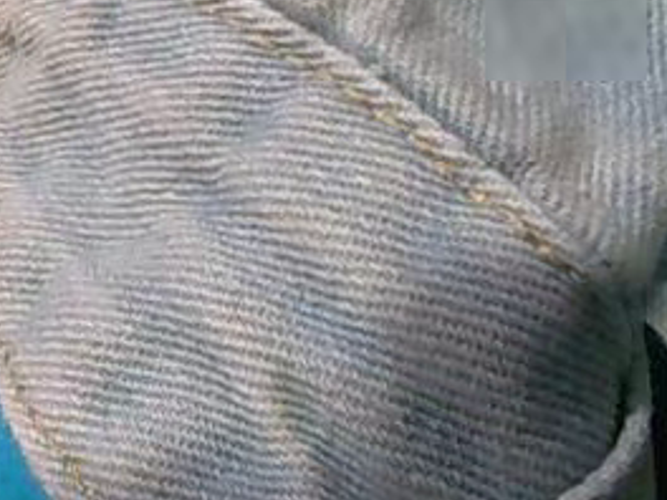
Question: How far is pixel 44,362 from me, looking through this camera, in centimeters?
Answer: 6.7 cm

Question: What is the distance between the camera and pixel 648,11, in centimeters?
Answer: 7.0 cm

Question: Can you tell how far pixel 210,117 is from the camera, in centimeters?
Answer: 6.8 cm

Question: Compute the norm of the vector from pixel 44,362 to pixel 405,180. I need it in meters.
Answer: 0.026 m

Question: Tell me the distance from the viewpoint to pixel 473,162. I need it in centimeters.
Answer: 6.2 cm

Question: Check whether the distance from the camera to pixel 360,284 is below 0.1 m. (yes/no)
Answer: Yes

